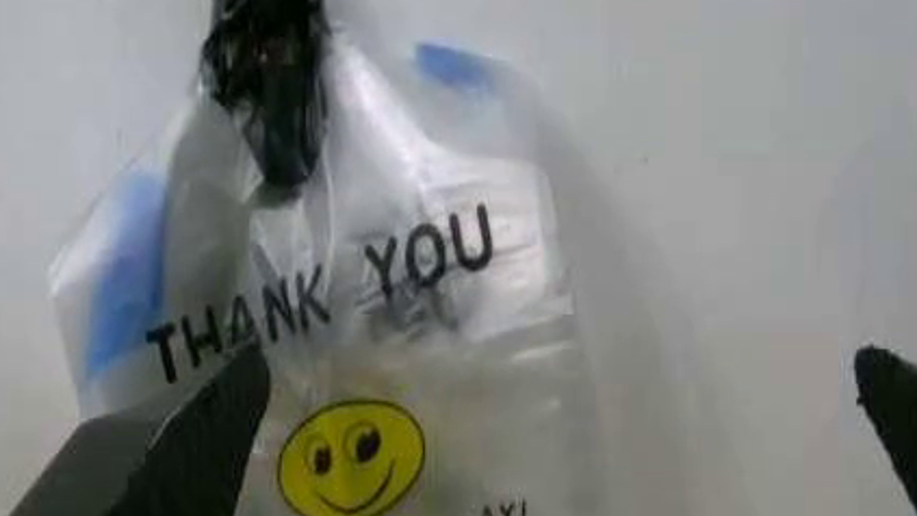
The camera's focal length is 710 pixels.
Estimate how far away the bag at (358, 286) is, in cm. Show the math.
Actual size ≈ 30.5 cm
Opposite edges: (66, 343), (558, 248)
Size in pixels = √((558 − 66)² + (343 − 248)²) = 501 px
Distance = focal length × actual size ÷ size in pixels = 710 × 30.5 ÷ 501 = 43.2 cm
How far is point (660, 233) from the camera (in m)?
0.495
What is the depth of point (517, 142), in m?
0.461
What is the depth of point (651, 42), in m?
0.473
